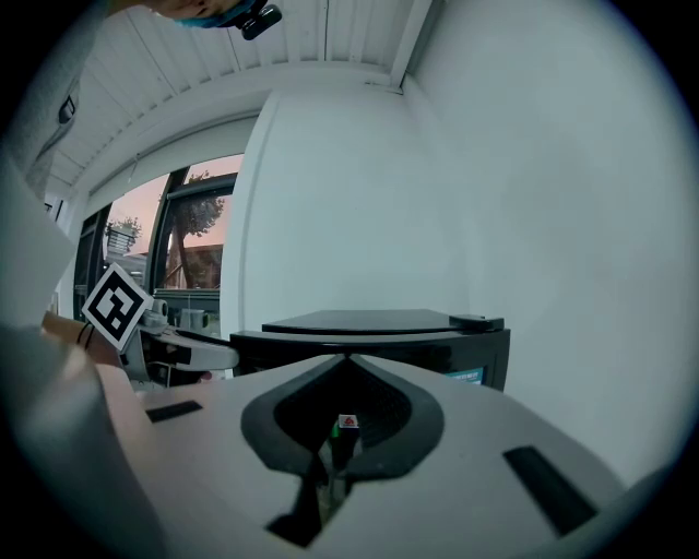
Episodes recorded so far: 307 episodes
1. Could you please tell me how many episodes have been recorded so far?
So far, 307 episodes have been recorded.
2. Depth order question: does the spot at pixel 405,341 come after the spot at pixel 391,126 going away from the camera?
No.
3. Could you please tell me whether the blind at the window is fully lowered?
No, the window isn't fully covered, as the view outside is clearly visible.
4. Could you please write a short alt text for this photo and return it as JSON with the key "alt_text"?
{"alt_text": "Fisheye view over a pale gripper with dark jaws, with a black appliance, a white wall and a window behind it."}
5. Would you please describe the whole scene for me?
This is a wide fisheye view from a gripper in a white-walled room with a pale panelled ceiling. A black, box-like appliance sits beyond the dark jaws, and a black-and-white square marker is on the left. Through the window behind it, a tree stands against a pinkish sky, and part of a person is visible at the upper left.
